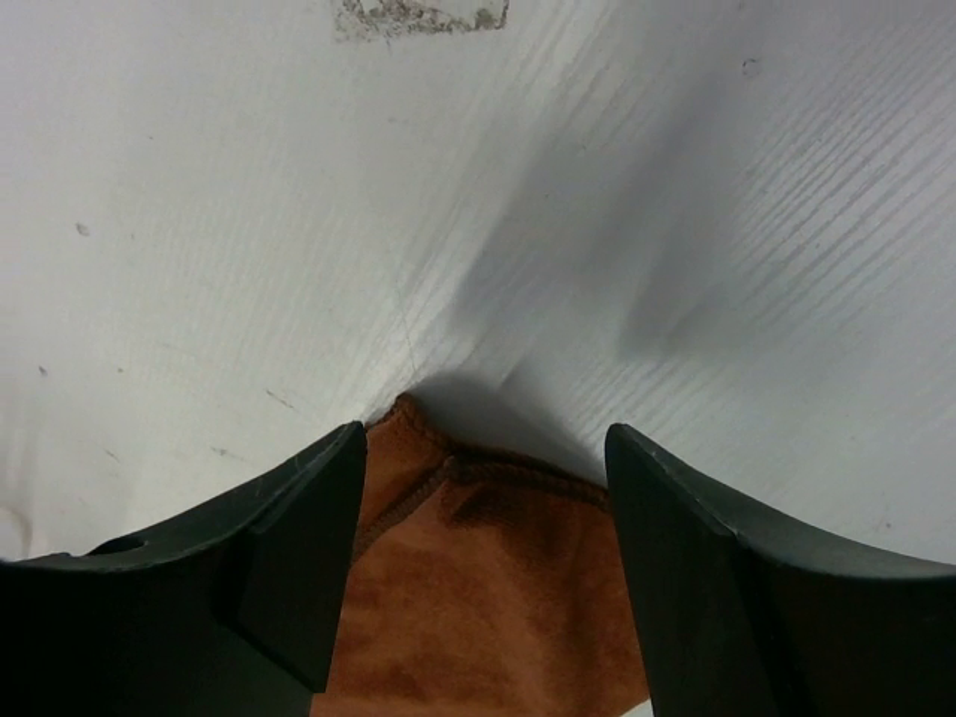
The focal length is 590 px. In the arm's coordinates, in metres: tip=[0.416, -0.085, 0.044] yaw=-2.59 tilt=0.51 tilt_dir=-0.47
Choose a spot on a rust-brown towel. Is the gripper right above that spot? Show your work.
Rust-brown towel: at (486, 608)
Where the gripper would land: (515, 383)
Gap right in the image ~ -0.011 m
Gap up in the image ~ -0.100 m
Image right, in the arm's axes = (cos(yaw), sin(yaw)) = (cos(-2.59), sin(-2.59)) = (-0.852, -0.524)
Image up, in the arm's axes = (-sin(yaw), cos(yaw)) = (0.524, -0.852)
Move = gap right * image right + gap up * image up = -0.011 * (-0.852, -0.524) + (-0.100) * (0.524, -0.852) = (-0.043, 0.091) m
Goal = tip + move = (0.416, -0.085) + (-0.043, 0.091) = (0.373, 0.006) m
Length of the move = sqrt((-0.043)**2 + 0.091**2) = 0.101 m
Lined up (within 0.02 m)? 0.101 >= 0.02, so no
